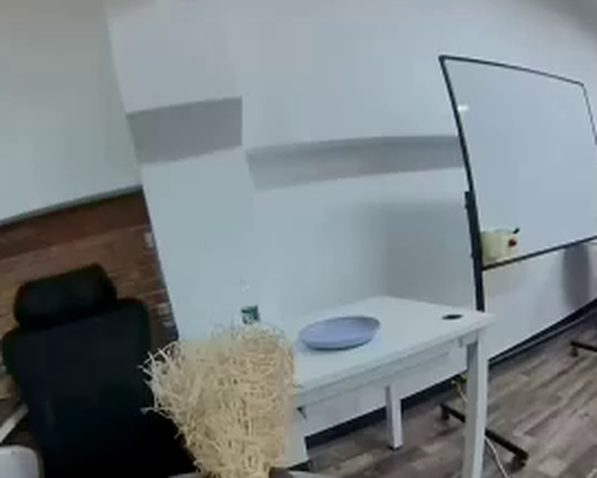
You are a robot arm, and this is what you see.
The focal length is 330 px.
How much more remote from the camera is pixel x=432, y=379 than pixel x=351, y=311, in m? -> 0.62 m
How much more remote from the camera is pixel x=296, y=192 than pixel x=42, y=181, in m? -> 0.52 m
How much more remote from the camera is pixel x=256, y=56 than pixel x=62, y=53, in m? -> 0.39 m
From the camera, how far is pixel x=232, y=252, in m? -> 1.30 m
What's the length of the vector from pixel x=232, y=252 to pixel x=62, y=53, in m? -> 1.15 m
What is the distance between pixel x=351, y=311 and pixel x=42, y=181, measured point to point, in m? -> 1.33 m
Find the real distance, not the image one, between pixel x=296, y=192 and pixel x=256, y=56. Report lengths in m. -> 0.69 m
